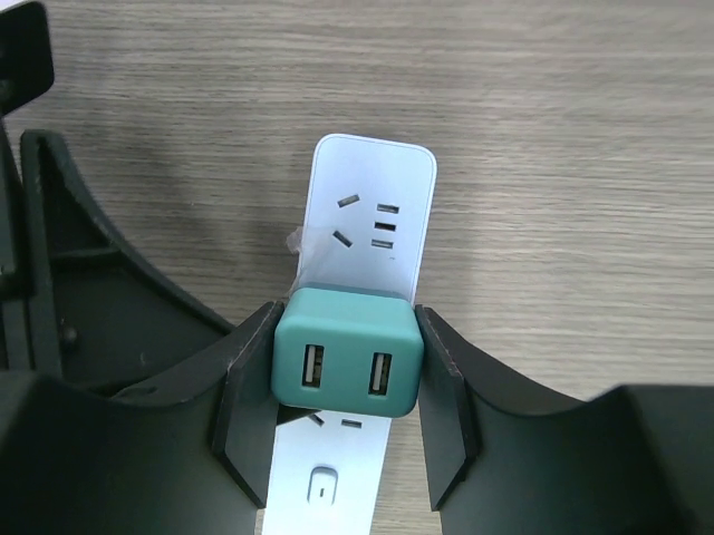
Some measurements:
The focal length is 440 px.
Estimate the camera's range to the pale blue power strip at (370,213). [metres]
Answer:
Depth: 0.152 m.
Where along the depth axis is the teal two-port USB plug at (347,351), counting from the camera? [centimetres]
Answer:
11.4 cm, roughly.
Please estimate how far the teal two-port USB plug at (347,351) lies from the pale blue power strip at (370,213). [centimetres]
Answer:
5.6 cm
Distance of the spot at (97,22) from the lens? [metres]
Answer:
Looks like 0.188 m.
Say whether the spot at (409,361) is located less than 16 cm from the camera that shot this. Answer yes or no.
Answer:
Yes
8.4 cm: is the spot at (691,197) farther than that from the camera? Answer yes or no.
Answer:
Yes
